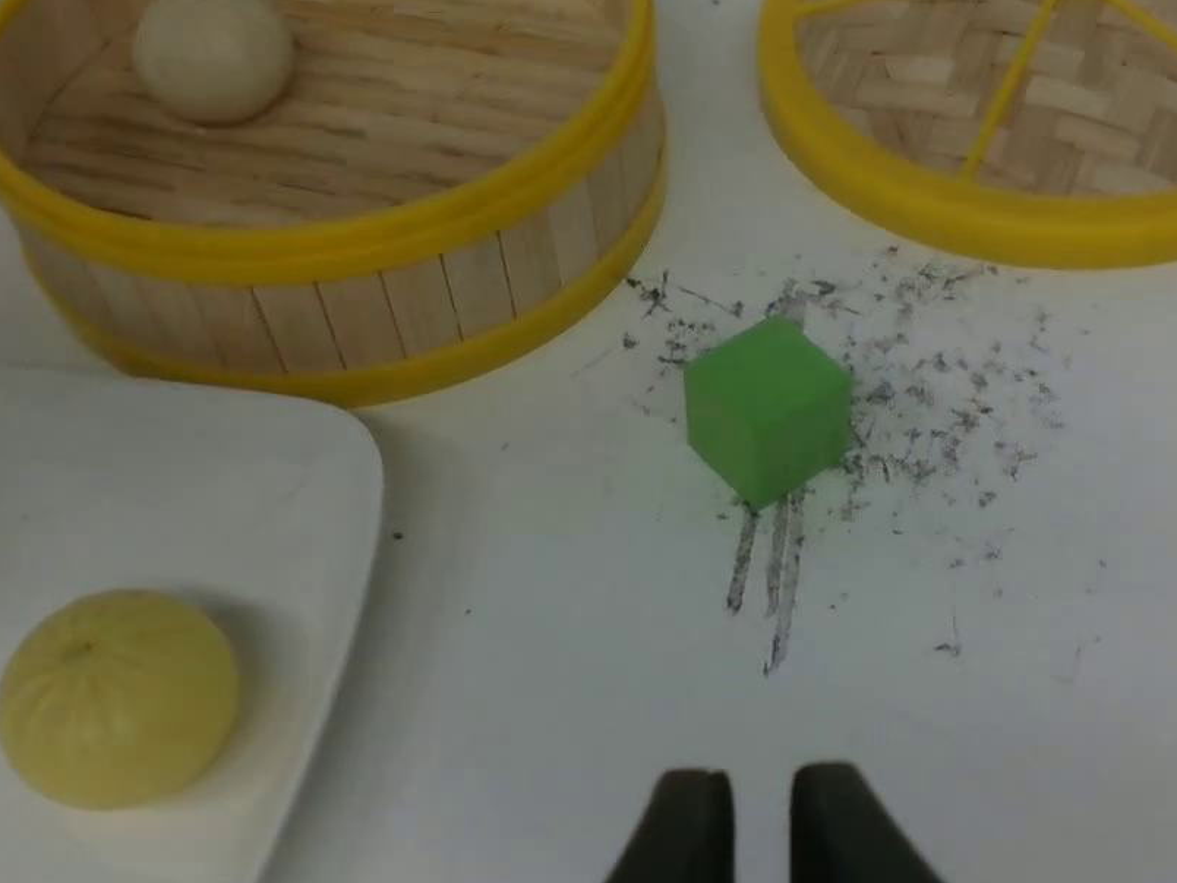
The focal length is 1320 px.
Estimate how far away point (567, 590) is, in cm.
36.7
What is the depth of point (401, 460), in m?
0.40
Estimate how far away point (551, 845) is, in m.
0.32
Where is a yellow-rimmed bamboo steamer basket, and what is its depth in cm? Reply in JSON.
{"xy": [333, 252], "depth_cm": 36.5}
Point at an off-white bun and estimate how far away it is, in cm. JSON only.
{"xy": [215, 47], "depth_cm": 43.9}
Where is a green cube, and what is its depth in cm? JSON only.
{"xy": [769, 391], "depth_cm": 36.3}
